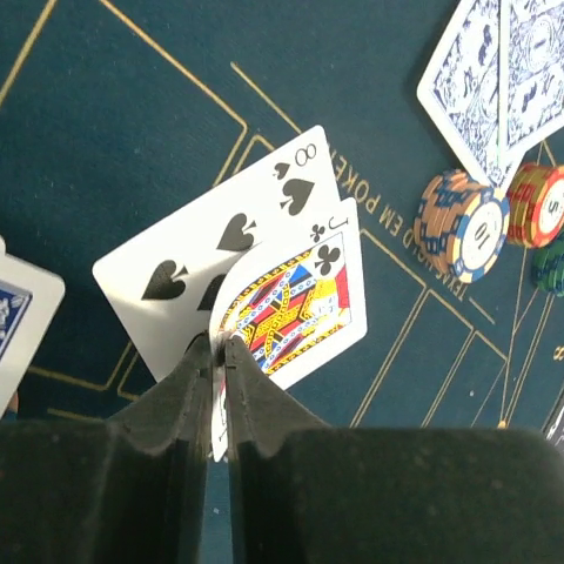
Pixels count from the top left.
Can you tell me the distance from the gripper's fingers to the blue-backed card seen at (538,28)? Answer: about 0.193 metres
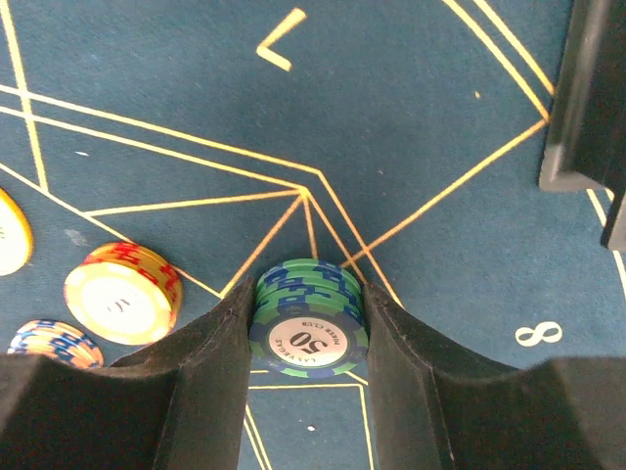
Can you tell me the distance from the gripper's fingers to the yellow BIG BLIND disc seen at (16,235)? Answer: about 0.116 metres
